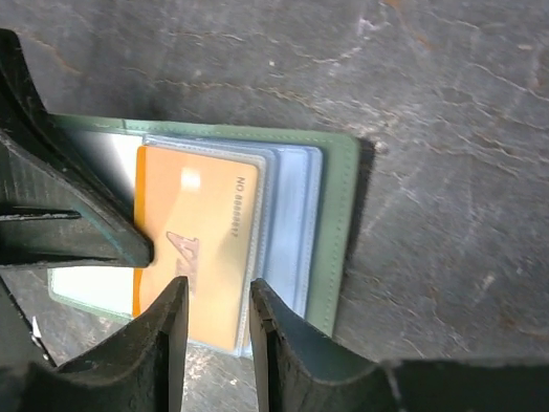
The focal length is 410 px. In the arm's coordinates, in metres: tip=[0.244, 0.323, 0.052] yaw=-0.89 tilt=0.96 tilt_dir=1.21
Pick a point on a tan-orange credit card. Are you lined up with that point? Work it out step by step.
Tan-orange credit card: at (194, 197)
Going straight down, the gripper lands at: (270, 270)
Gap right in the picture ≈ -0.021 m
Gap up in the picture ≈ 0.033 m
Picture right, in the arm's axes = (cos(yaw), sin(yaw)) = (cos(-0.89), sin(-0.89)) = (0.629, -0.777)
Picture up, in the arm's axes = (-sin(yaw), cos(yaw)) = (0.777, 0.629)
Move = gap right · picture right + gap up · picture up = -0.021 · (0.629, -0.777) + 0.033 · (0.777, 0.629) = (0.012, 0.037) m
Goal = tip + move = (0.244, 0.323) + (0.012, 0.037) = (0.256, 0.360) m
Distance to move = √(0.012² + 0.037²) = 0.039 m
Lined up (within 0.02 m)? 0.039 ≥ 0.02, so no
